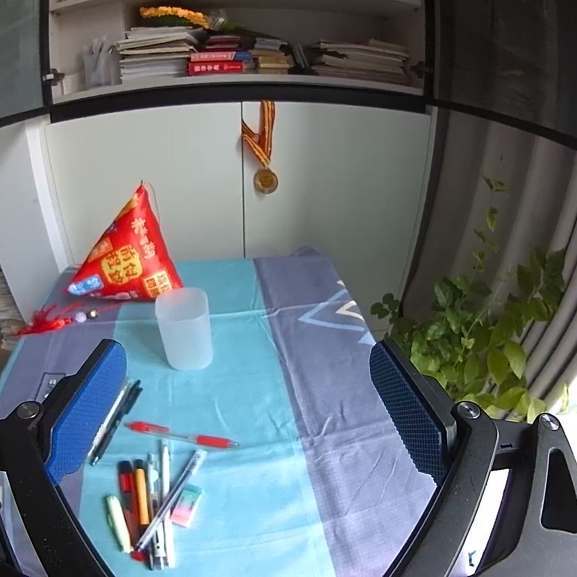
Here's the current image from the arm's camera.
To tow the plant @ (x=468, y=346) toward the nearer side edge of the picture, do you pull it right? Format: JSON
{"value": "yes"}
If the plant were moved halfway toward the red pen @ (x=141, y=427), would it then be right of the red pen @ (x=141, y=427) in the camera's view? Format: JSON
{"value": "yes"}
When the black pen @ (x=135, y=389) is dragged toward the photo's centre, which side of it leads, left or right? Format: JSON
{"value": "right"}
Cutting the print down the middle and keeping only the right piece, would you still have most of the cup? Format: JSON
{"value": "no"}
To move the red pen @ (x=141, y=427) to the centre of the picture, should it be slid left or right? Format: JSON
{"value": "right"}
